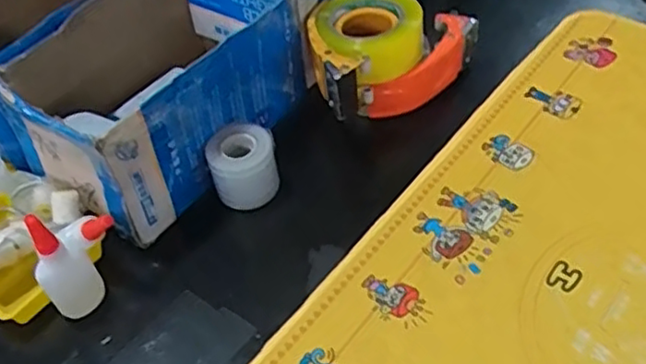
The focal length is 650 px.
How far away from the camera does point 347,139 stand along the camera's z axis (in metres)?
0.780

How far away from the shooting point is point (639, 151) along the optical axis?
26.87 inches

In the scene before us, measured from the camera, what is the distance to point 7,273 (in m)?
0.618

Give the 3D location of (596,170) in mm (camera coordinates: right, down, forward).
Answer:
(282, -12, 669)

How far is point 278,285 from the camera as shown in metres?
0.614

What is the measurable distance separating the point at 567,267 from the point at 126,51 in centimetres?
50.9

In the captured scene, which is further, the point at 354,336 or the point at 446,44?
the point at 446,44

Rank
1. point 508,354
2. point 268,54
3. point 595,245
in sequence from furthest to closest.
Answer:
point 268,54, point 595,245, point 508,354

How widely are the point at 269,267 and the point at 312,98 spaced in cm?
25.7

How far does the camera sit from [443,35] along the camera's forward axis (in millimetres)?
746

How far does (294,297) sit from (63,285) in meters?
0.207

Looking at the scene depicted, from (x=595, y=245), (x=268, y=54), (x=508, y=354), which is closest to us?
(x=508, y=354)

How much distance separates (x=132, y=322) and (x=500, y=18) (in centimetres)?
70.0

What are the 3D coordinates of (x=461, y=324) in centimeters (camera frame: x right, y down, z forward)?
(12.0, 12.4, 56.2)

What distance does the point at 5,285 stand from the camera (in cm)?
62.5

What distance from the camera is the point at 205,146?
25.83 inches

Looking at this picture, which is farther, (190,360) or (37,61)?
(37,61)

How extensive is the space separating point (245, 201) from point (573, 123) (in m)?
0.369

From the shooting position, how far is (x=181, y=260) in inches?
24.90

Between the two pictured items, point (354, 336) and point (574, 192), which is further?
point (574, 192)

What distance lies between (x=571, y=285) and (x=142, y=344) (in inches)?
15.27

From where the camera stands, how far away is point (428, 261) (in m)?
0.608

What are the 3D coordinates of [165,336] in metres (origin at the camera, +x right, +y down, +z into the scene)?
(-0.142, 0.139, 0.585)
